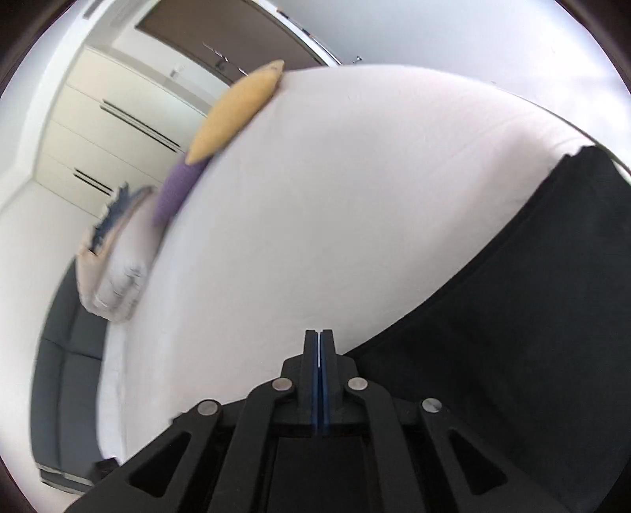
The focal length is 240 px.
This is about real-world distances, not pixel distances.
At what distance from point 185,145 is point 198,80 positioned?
94.5 cm

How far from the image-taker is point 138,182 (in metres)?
2.123

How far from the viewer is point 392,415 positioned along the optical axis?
6.3 centimetres

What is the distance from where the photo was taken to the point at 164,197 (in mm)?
1021

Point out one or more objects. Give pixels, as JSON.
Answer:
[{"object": "dark sofa", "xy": [66, 374]}, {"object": "pants", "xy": [512, 315]}]

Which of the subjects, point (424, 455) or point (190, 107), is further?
point (190, 107)

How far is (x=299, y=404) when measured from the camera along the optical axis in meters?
0.074

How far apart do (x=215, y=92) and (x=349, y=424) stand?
11.086ft

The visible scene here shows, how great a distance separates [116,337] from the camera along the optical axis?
116.2cm

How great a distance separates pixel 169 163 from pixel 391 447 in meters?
3.005

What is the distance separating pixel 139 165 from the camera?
6.609 feet

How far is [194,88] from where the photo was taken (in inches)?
79.87

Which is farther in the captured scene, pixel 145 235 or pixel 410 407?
pixel 145 235

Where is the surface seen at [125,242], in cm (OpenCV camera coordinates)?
(-96.4, -16.2, 93.8)

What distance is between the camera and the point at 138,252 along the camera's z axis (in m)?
0.951

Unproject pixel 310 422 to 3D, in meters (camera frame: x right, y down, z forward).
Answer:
(-0.002, 0.046, 0.067)

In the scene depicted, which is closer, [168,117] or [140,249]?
[140,249]

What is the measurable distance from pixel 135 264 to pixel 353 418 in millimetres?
1264
